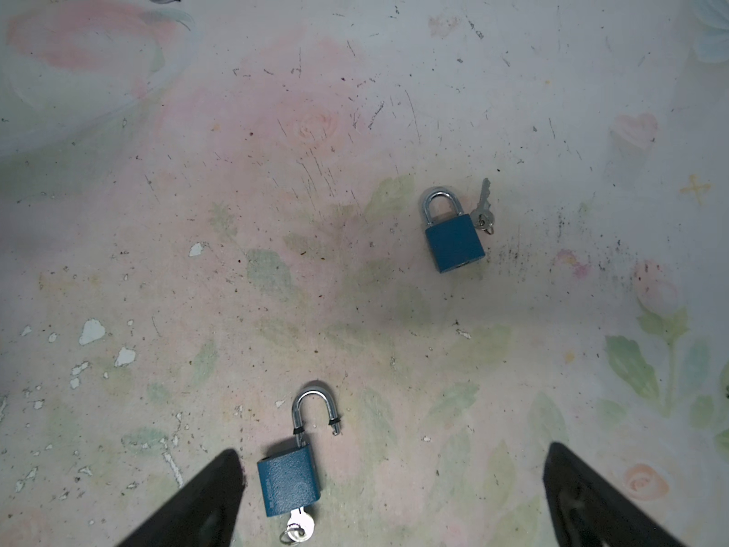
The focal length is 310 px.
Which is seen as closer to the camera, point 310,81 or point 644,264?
point 644,264

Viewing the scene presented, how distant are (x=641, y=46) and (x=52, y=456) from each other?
23.17 inches

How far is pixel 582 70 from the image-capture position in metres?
0.271

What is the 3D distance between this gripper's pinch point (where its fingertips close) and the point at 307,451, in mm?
149

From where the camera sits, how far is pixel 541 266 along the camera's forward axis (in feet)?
0.787

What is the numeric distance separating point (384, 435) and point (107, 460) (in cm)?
21.0

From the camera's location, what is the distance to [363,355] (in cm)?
23.9

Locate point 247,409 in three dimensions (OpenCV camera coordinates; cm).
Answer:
(-8.8, 9.8, 24.0)

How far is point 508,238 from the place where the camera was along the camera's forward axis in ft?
0.810

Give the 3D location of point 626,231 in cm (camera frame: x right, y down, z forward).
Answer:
(21.7, -3.2, 23.9)

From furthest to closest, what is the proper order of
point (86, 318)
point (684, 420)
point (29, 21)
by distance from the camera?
point (29, 21) → point (86, 318) → point (684, 420)

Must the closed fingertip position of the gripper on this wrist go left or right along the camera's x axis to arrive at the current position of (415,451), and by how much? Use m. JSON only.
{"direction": "right", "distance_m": 0.032}

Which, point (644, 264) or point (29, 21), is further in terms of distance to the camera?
point (29, 21)

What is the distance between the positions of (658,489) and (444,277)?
0.210 metres

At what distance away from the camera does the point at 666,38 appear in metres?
0.271

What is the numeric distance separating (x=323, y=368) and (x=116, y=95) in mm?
303

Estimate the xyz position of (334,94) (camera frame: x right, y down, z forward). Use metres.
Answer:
(-0.026, -0.151, 0.289)

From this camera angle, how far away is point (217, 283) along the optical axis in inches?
10.36

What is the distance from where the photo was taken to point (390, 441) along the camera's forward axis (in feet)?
0.736

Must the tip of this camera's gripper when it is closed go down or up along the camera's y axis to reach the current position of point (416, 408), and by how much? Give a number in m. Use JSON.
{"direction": "down", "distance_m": 0.042}

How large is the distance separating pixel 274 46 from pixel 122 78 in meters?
0.143

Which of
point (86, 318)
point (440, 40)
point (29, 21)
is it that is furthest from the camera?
point (29, 21)

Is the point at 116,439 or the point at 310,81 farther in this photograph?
the point at 310,81

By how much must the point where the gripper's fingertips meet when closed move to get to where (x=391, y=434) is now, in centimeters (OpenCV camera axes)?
(1.4, 5.8, 13.3)

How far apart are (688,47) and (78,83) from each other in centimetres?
56.2

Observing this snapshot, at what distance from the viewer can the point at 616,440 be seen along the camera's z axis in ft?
0.685

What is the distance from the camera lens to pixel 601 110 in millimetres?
262
